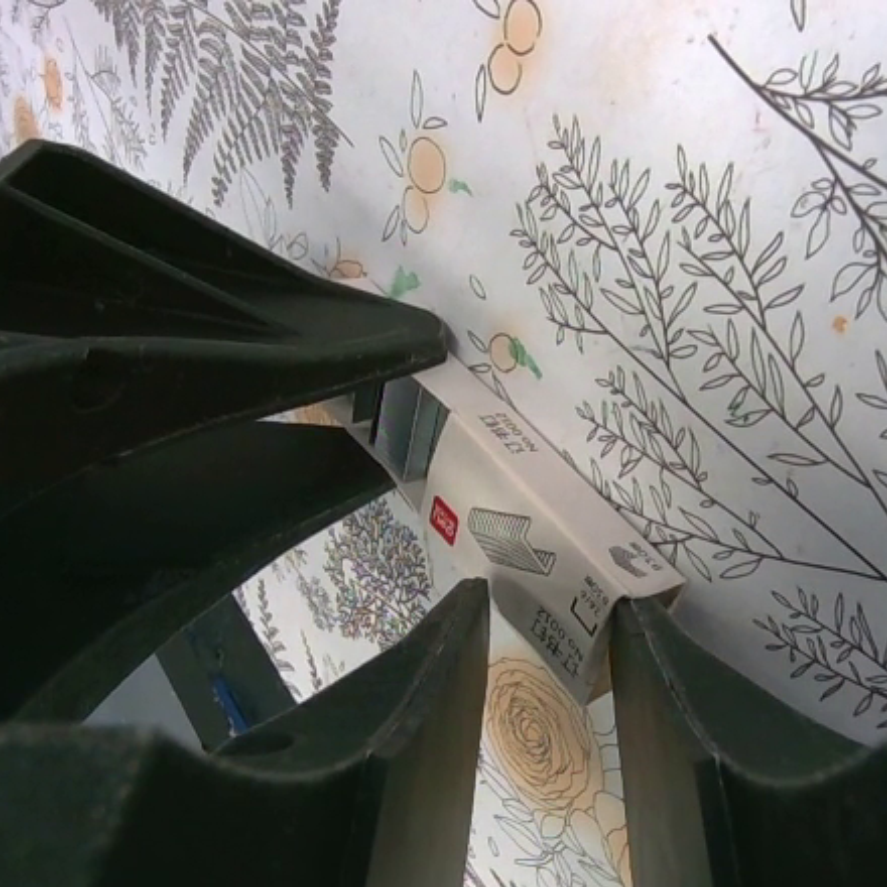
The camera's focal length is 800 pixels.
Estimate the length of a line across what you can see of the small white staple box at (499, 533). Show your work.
Actual size ≈ 3.1 cm
Opposite edges: (461, 573), (566, 464)
Size in pixels = √((566 - 461)² + (573 - 464)²) = 151 px
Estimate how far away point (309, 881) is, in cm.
5.3
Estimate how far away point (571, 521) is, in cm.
14.2
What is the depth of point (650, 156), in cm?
12.6
